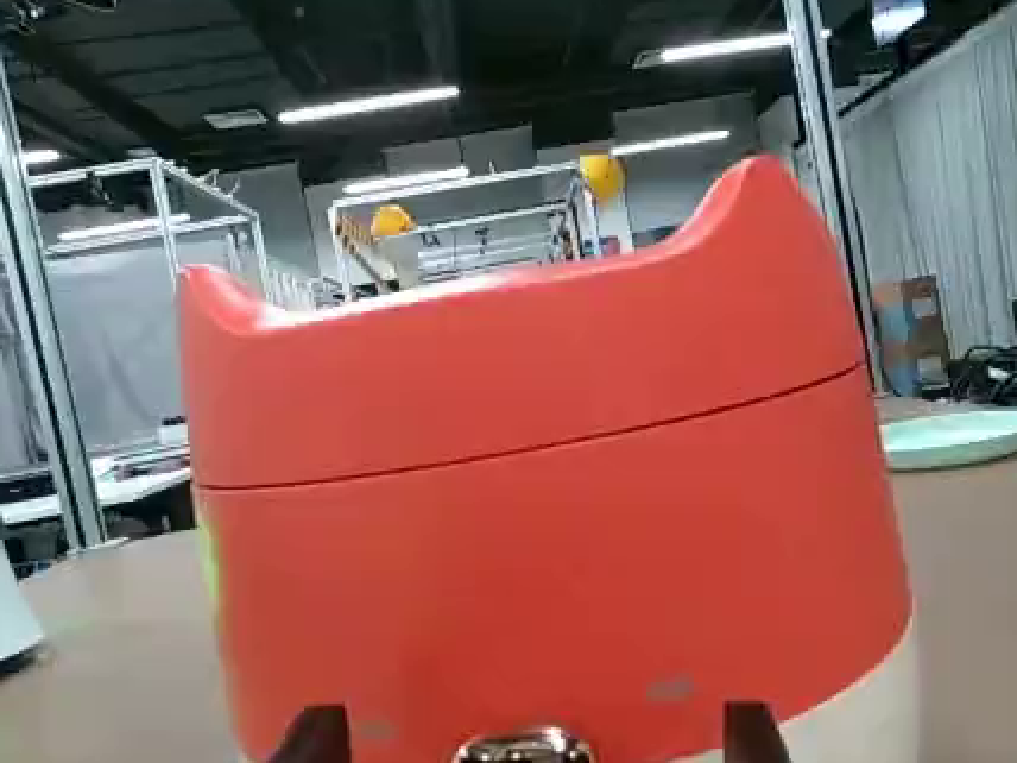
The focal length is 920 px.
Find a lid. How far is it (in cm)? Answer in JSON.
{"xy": [723, 317], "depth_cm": 17.0}
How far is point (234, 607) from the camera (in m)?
0.19
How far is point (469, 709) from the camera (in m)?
0.17
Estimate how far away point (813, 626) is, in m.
0.18
